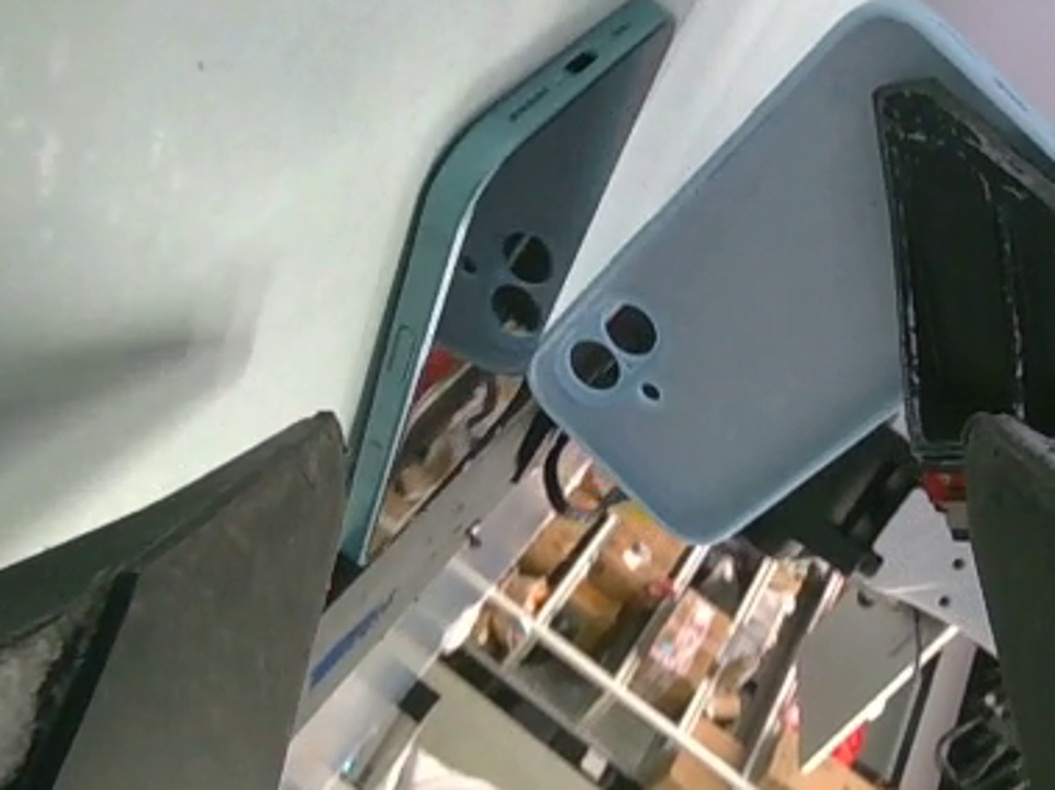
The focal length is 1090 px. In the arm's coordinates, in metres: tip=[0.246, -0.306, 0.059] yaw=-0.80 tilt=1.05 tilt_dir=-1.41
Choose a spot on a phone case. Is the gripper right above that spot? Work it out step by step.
Phone case: at (725, 360)
Going straight down, the gripper lands at: (357, 220)
Error right in the image ≈ 0.030 m
Error up in the image ≈ -0.134 m
Image right, in the arm's axes = (cos(yaw), sin(yaw)) = (cos(-0.80), sin(-0.80)) = (0.697, -0.717)
Image up, in the arm's axes = (-sin(yaw), cos(yaw)) = (0.717, 0.697)
Move = error right * image right + error up * image up = 0.030 * (0.697, -0.717) + (-0.134) * (0.717, 0.697) = (-0.075, -0.115) m
New position = tip + move = (0.246, -0.306) + (-0.075, -0.115) = (0.171, -0.421) m
Distance to move = sqrt((-0.075)^2 + (-0.115)^2) = 0.137 m
Lined up (within 0.02 m)? 0.137 >= 0.02, so no
